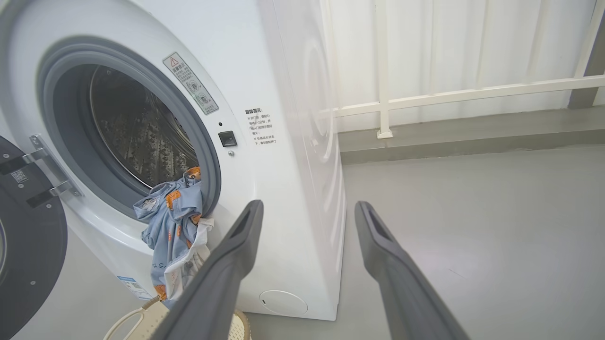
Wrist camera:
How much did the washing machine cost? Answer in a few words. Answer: The photo can't tell.
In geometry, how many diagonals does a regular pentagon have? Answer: A regular pentagon has five diagonals.
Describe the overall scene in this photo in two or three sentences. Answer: A white front-loading washing machine stands on a smooth grey floor with its round door open and patterned fabric hanging out of the drum. Part of a woven basket is visible below the fabric, and a white railing runs along the back. Two dark gripper fingers reach in from the bottom of the view.
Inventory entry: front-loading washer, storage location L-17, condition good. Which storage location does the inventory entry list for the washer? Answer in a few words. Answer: Location L-17
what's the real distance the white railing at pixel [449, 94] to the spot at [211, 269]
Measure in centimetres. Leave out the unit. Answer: 115.3
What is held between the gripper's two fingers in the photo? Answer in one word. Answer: Nothing
